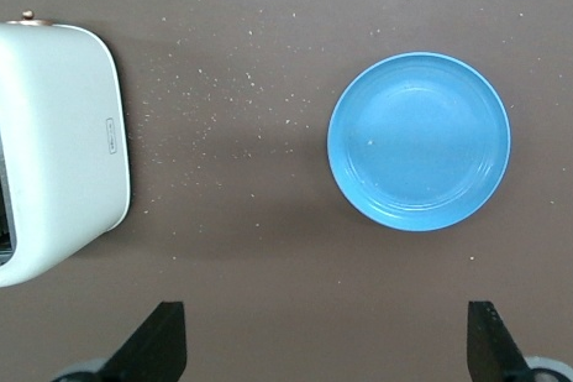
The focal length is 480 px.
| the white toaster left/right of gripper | left |
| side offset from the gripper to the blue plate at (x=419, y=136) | right: 7.7 centimeters |
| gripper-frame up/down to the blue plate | up: 2.2 centimeters |
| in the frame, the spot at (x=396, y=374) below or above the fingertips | below |
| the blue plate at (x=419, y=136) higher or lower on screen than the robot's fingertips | higher |
